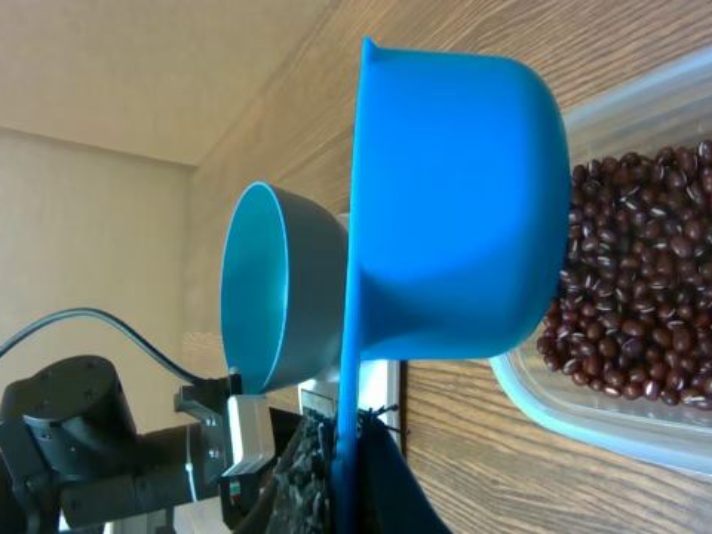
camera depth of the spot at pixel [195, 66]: 63.9 cm.
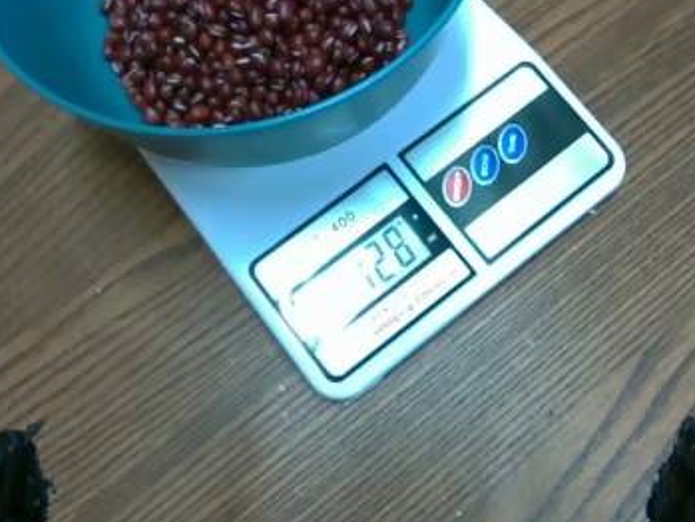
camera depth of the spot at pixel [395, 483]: 23.9 cm.
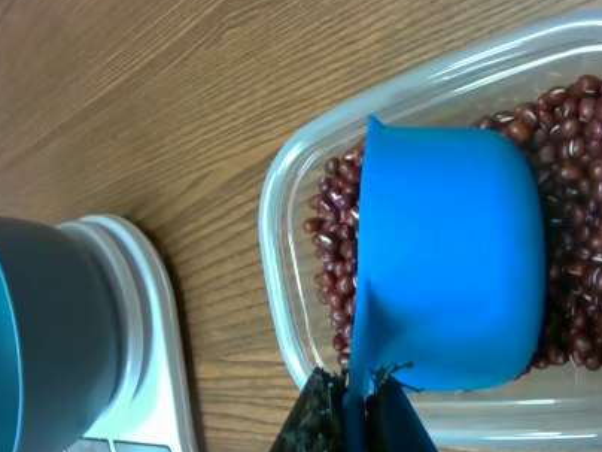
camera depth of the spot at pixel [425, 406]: 15.7 cm.
